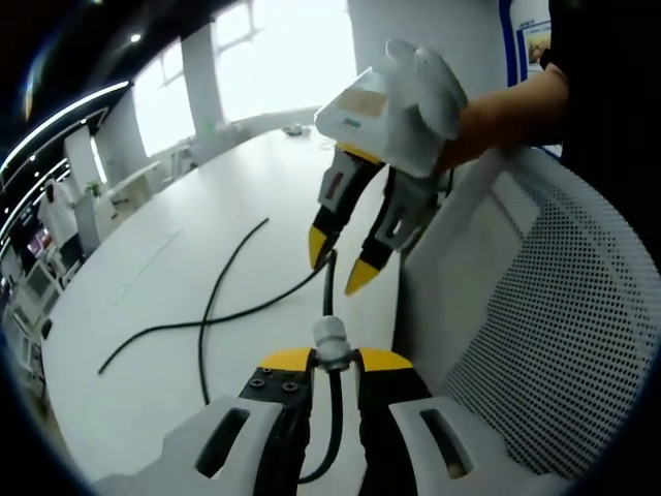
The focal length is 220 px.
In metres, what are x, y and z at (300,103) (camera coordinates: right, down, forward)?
(-0.359, -1.550, 1.917)

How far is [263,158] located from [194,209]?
0.474 metres

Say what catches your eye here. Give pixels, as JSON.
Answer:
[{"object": "cable gland", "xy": [333, 339]}]

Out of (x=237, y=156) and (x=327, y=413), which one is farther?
(x=237, y=156)

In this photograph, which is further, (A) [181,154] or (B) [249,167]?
(A) [181,154]

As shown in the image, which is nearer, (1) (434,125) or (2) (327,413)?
(1) (434,125)

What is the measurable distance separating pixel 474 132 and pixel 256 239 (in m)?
0.407

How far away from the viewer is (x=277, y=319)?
0.915ft

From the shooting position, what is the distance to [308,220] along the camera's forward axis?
46.0cm

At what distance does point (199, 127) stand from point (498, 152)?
2.952 metres

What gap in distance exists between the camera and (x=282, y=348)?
0.245 metres

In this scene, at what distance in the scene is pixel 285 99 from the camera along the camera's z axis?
6.236 ft

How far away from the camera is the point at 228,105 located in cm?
194.9

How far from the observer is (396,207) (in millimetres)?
157

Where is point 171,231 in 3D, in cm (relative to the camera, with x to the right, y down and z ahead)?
(-46.9, -5.4, 50.6)

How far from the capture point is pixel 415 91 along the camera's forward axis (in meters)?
0.072

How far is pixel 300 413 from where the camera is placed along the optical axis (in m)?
0.055

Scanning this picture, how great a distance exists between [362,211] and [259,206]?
0.266 metres
